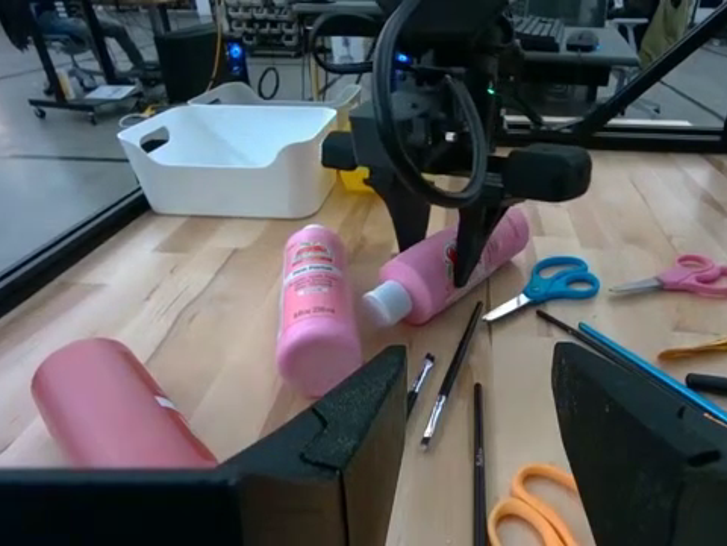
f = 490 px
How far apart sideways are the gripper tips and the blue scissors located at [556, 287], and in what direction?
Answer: right by 8.4 centimetres
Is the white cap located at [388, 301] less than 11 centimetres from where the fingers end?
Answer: no
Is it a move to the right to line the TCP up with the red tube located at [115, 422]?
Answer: no
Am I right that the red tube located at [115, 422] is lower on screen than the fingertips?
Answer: yes
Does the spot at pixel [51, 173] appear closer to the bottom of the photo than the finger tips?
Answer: no
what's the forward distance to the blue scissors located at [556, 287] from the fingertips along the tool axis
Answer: ~27.1 centimetres
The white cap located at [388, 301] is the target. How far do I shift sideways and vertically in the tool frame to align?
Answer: left by 4.4 centimetres, down by 7.1 centimetres
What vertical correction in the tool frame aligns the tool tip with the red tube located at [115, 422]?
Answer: down by 7.7 centimetres
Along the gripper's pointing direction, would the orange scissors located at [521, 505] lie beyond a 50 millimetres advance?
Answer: yes
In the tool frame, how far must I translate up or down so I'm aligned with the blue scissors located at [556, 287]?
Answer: down by 8.6 centimetres
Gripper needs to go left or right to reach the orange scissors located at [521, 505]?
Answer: right
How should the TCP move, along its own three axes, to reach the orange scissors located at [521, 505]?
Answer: right by 3.0 centimetres, down by 12.7 centimetres, forward by 8.6 centimetres
